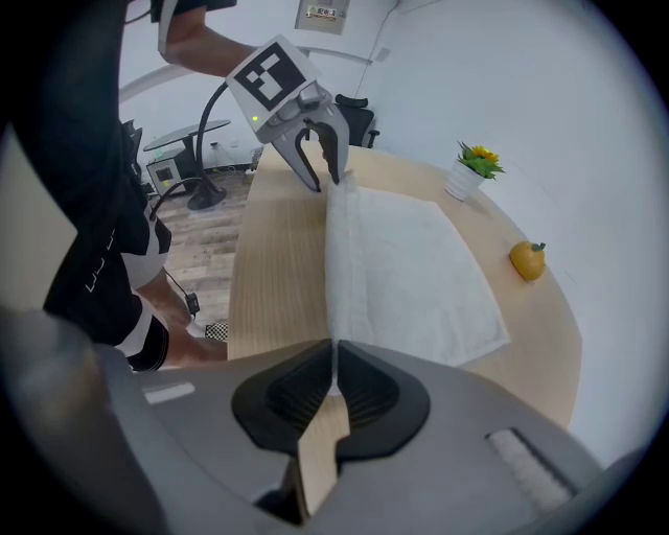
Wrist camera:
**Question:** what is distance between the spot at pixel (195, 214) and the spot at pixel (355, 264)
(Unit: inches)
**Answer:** Around 68.4 inches

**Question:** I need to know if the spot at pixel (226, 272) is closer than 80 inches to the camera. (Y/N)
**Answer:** Y

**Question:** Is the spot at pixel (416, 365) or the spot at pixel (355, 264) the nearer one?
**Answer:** The spot at pixel (416, 365)

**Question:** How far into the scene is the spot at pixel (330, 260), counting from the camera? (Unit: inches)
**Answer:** Around 6.1 inches

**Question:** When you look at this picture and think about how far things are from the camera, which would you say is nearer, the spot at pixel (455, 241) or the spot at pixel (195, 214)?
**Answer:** The spot at pixel (455, 241)

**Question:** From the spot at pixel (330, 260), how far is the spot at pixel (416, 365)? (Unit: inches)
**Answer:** Around 4.5 inches

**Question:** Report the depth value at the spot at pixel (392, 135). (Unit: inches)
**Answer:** Around 45.5 inches

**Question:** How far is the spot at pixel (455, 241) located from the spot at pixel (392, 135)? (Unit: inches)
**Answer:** Around 58.9 inches

